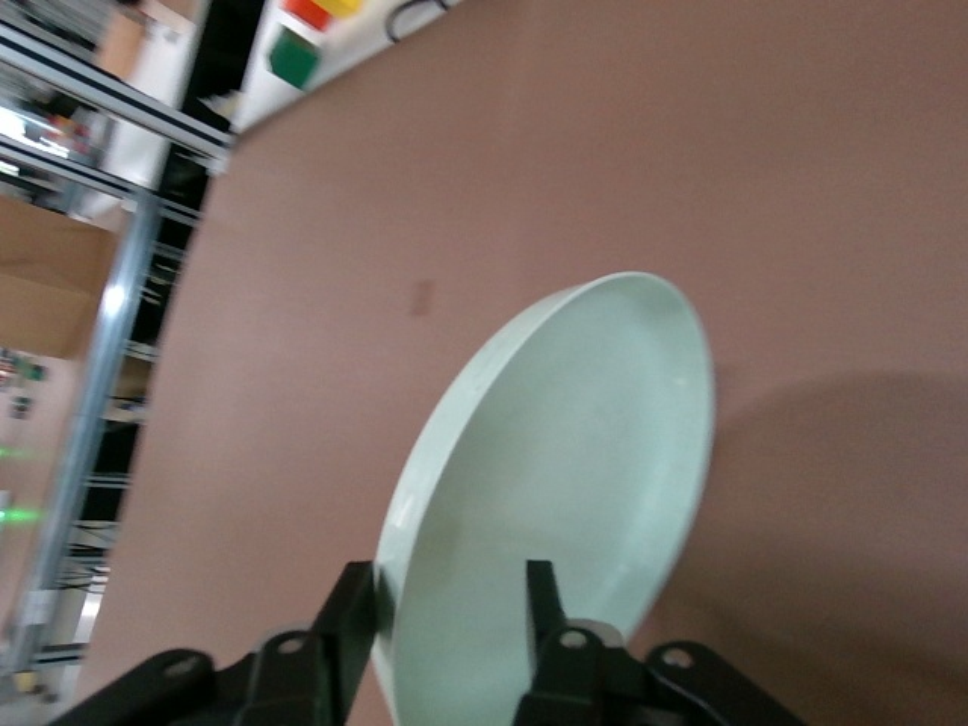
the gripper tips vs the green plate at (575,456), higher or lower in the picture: lower
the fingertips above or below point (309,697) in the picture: above
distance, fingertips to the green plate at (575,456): 7.7 cm
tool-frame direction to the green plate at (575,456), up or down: up
